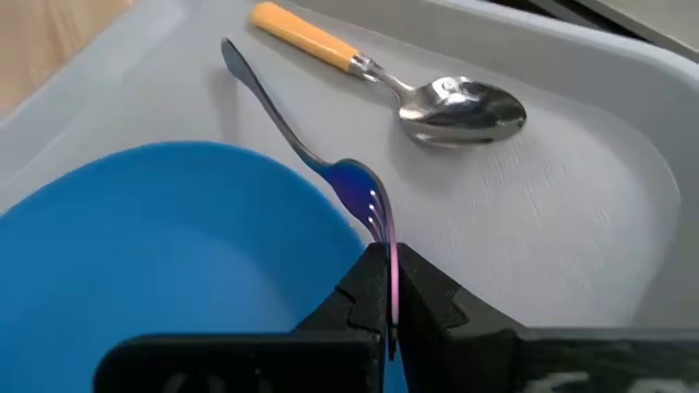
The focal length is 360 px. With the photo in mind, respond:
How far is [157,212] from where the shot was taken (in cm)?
18.7

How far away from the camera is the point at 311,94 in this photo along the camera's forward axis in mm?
207

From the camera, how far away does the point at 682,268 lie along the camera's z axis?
4.85 inches

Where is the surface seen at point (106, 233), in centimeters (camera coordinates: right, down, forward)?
(-13.3, 2.0, 18.8)

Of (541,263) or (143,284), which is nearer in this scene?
(541,263)

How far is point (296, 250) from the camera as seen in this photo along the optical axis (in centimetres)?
15.9

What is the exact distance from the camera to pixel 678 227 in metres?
0.13

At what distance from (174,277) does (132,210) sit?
0.05 meters

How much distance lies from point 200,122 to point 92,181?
0.07 meters

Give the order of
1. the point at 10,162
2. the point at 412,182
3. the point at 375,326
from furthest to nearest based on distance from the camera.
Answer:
the point at 10,162 → the point at 412,182 → the point at 375,326

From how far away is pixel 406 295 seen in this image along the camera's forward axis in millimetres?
80

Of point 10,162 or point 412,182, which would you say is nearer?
point 412,182

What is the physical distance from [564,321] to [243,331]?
13.0 centimetres

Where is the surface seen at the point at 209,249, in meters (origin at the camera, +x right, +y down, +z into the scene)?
(-0.073, 0.026, 0.176)

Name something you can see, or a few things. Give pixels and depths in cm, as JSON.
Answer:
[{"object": "spoon", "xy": [421, 93], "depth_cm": 18.0}, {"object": "fork", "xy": [310, 156], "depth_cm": 18.3}]

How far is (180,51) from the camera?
0.25 meters

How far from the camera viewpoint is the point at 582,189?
5.90 inches

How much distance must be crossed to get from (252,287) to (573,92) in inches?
6.88
